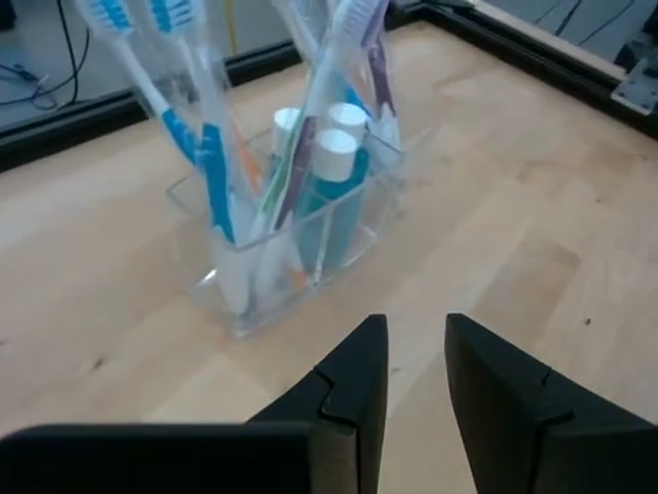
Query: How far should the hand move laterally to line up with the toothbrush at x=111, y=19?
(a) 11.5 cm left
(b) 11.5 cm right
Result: a
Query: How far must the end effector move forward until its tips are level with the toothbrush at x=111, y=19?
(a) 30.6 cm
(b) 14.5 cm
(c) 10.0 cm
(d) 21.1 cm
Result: c
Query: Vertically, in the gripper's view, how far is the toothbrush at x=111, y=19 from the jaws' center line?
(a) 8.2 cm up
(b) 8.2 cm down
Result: a
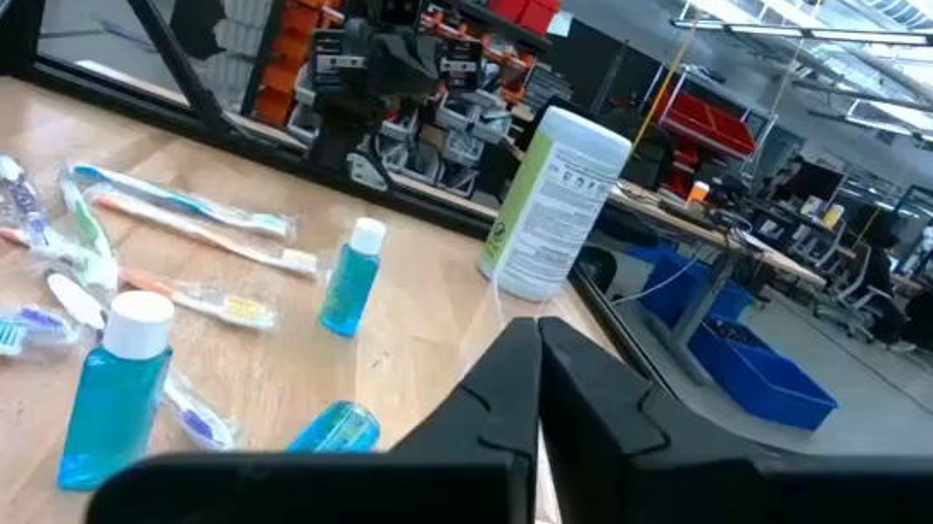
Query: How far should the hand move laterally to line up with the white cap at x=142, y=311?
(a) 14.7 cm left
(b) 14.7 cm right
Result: a
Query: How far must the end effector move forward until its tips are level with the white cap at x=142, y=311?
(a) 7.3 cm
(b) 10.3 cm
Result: b
